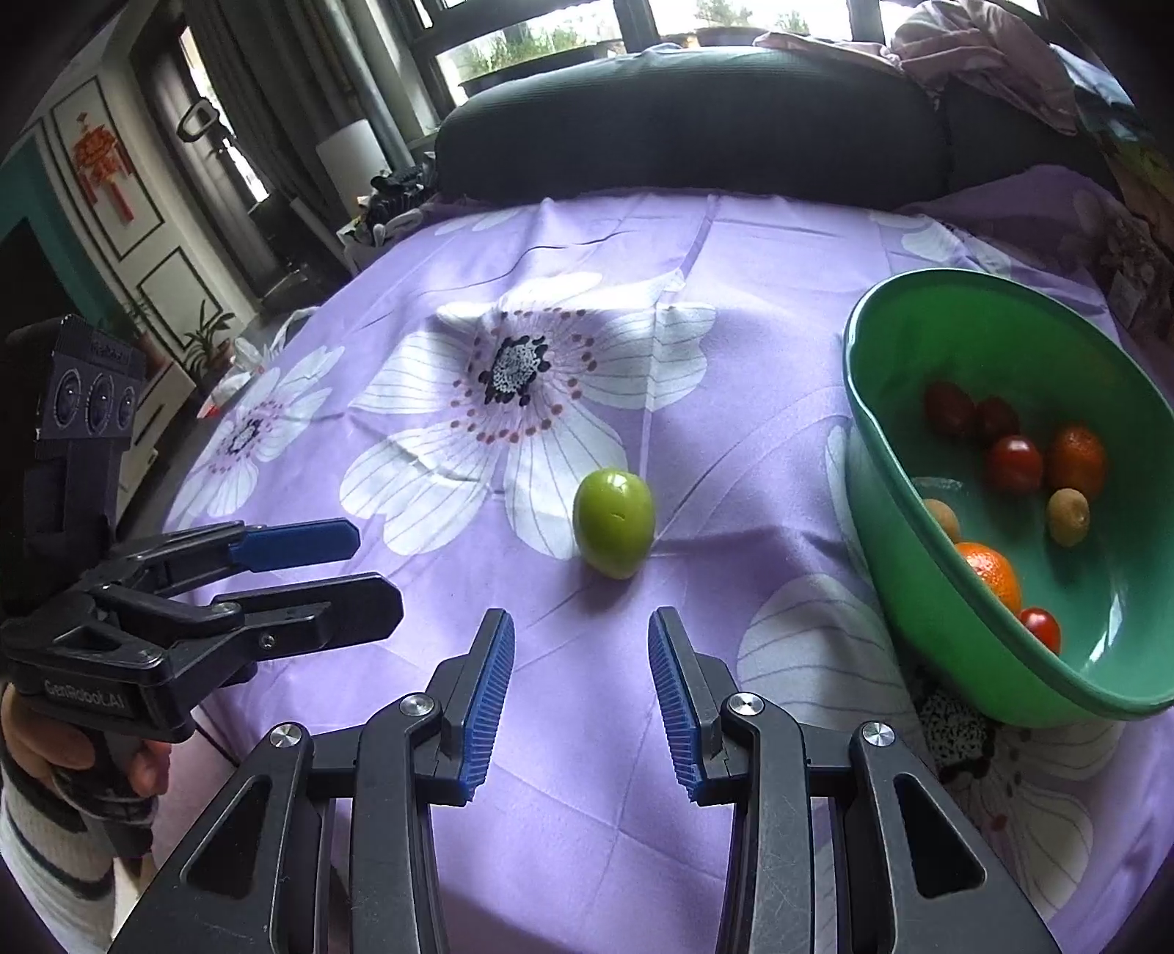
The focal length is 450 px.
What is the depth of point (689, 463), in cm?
18.9
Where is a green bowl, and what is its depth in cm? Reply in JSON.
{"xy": [916, 557], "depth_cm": 9.3}
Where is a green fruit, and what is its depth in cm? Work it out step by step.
Pixel: (613, 521)
Edge pixels: (614, 467), (614, 579)
Apparent size = 579 - 467 = 112 px
Physical size ≈ 4.4 cm
Distance from the camera = focal length * physical size / apparent size = 450 * 4.4 / 112 = 17.7 cm
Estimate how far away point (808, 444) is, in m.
0.15
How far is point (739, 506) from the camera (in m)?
0.16
